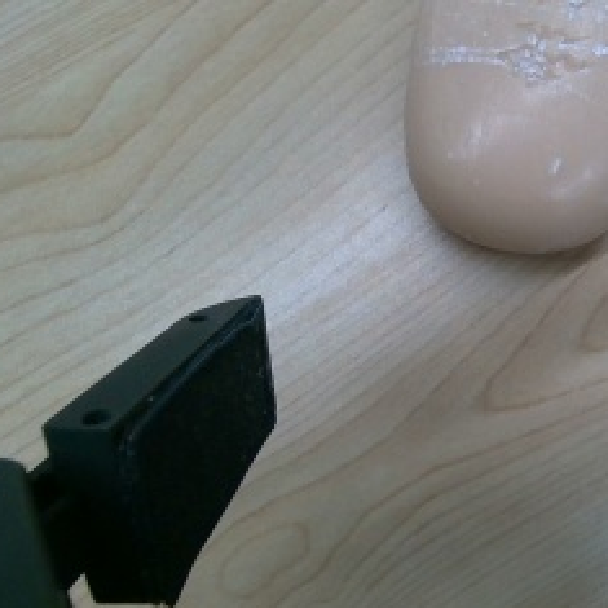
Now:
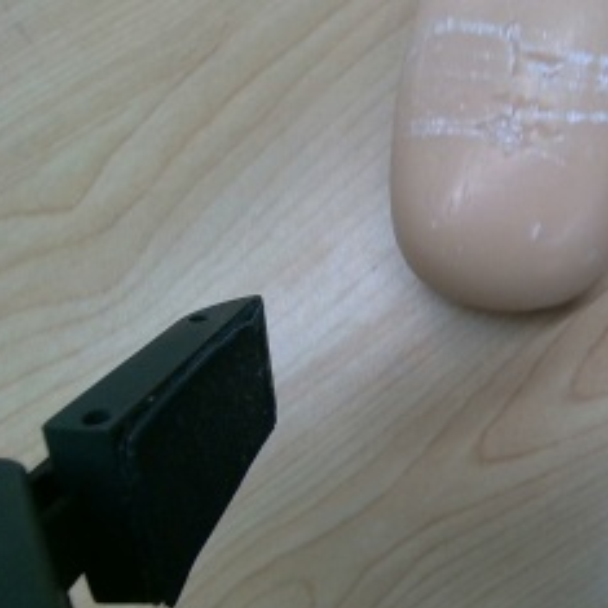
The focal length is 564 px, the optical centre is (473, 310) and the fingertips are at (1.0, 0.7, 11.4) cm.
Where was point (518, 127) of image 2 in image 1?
[542, 58]
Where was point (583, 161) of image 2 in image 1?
out of view
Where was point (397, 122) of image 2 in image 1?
[414, 55]
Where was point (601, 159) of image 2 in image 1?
out of view
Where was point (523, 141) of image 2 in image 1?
[547, 72]
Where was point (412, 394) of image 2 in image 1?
[419, 338]
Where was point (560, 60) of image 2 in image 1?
out of view
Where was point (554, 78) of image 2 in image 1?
[582, 9]
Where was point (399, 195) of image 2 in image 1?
[414, 127]
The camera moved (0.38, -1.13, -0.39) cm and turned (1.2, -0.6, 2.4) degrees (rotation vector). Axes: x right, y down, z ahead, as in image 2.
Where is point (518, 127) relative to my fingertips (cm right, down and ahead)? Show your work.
In image 1: (542, 58)
Lens distortion: small
Corrected for the turn = (542, 58) rotated by (-1.2, 0.6, -2.4) degrees = (537, 69)
Parallax in y = 69 - 127 = -58 px
Pixels from centre = 69 - 310 = -241 px
Depth = (focal length * move down - pixels from centre * move ahead) / parallax = (564 * (-1.13) - (-241) * (-0.39)) / (-58) = (-637.32 - 93.99) / (-58) = -731.31 / (-58) = 12.6 cm
Right of the camera = (x - centre x) * depth / focal length = (518 - 473) * 12.6 / 564 = 1.0 cm
Down from the camera = (y - centre y) * depth / focal length = (127 - 310) * 12.6 / 564 = -4.1 cm
Offset = (right, down, depth) - fingertips = (1.0, -4.1, 12.6) - (1.0, 0.7, 11.4) = (0.0, -4.8, 1.2) cm
Would closing now pinch that exact spot? no
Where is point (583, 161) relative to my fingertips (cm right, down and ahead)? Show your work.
In image 1: out of view, so can't triangulate
Depth by eye ≈ 12.2 cm
Right of the camera = (x - centre x) * depth / focal length = (583 - 473) * 12.2 / 564 = 2.4 cm
Down from the camera = (y - centre y) * depth / focal length = (161 - 310) * 12.2 / 564 = -3.2 cm
Offset = (right, down, depth) - fingertips = (2.4, -3.2, 12.2) - (1.0, 0.7, 11.4) = (1.4, -3.9, 0.8) cm
Would closing now pinch that exact spot? no
